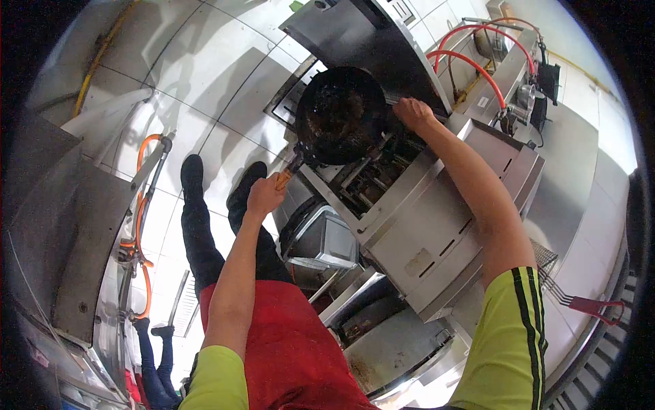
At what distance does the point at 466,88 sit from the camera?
1.116m

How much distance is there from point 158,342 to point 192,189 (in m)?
1.869

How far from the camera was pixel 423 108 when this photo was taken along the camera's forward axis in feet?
1.195

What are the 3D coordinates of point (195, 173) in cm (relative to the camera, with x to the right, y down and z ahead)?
(-57.4, -21.9, 79.2)

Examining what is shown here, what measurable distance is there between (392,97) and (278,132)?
554 millimetres

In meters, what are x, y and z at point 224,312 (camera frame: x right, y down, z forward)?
(-0.155, 0.140, 0.277)

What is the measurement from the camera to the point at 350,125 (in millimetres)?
628

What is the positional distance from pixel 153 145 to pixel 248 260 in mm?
804

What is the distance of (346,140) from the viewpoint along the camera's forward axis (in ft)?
2.199

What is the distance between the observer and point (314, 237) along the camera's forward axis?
720mm

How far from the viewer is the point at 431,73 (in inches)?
12.14

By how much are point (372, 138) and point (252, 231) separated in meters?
0.493

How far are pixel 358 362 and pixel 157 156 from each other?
3.417 ft

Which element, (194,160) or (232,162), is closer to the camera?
(194,160)

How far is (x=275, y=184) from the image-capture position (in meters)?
0.531

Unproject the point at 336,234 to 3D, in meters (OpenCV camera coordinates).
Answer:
(0.043, 0.042, 0.742)

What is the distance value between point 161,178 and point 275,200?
0.723 m

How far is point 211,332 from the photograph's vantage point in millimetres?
253

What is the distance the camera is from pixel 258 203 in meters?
0.484
